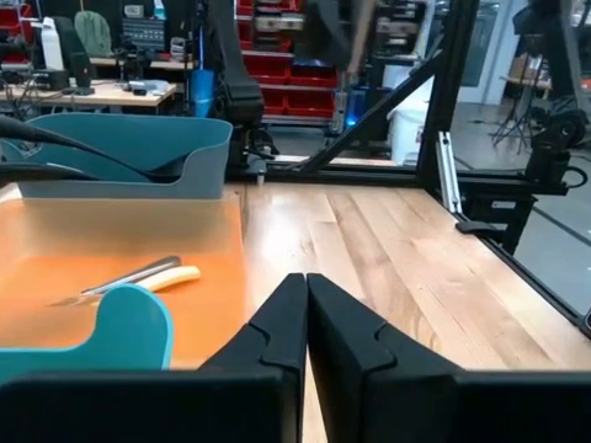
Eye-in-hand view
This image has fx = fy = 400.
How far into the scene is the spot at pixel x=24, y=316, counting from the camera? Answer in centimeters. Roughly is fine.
The depth is 27 cm.
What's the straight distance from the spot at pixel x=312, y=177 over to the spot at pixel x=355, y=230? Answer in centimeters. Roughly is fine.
About 20 cm.
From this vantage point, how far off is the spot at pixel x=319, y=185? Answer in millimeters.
Estimated at 739 mm.
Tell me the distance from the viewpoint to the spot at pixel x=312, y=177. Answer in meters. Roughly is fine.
Close to 0.75 m.
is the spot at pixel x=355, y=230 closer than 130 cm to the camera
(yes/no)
Yes.
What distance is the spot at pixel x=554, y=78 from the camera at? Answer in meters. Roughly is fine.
Estimated at 0.72 m.
